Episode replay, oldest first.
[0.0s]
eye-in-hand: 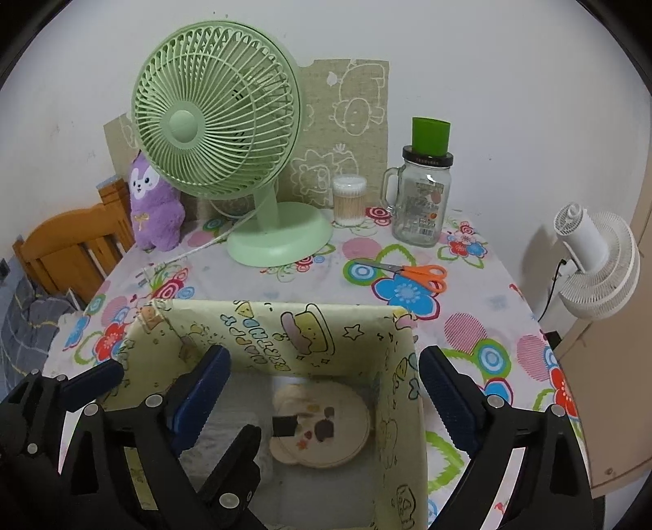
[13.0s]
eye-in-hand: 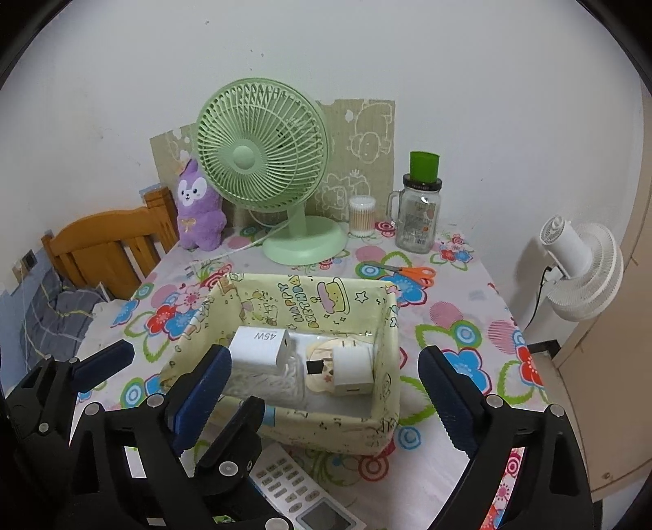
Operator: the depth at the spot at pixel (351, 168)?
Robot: 0.519 meters, roughly.
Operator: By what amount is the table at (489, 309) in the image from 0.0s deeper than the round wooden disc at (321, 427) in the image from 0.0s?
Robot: The table at (489, 309) in the image from 0.0s is farther by 0.093 meters.
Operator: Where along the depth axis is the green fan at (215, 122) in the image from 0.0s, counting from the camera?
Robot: 0.183 meters.
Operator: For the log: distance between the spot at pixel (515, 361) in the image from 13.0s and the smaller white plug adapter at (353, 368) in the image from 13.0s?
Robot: That's roughly 0.234 meters.
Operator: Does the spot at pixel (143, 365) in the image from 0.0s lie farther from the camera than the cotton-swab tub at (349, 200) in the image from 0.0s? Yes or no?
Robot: No
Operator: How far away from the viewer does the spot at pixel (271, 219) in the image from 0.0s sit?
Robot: Roughly 0.370 meters.
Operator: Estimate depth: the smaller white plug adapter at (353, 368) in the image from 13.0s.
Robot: About 0.240 meters.
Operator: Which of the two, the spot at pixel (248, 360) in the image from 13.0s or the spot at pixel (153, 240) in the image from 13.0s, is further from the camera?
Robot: the spot at pixel (153, 240) in the image from 13.0s
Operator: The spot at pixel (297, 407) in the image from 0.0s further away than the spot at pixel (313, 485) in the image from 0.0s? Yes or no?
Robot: Yes
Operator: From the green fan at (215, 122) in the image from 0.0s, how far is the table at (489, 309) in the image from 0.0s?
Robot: Roughly 0.365 meters in a straight line.
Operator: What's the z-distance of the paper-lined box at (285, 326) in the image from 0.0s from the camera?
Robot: Roughly 0.168 meters.
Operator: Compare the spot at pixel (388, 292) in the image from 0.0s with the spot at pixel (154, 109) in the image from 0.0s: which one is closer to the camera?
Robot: The spot at pixel (154, 109) in the image from 0.0s is the nearer one.
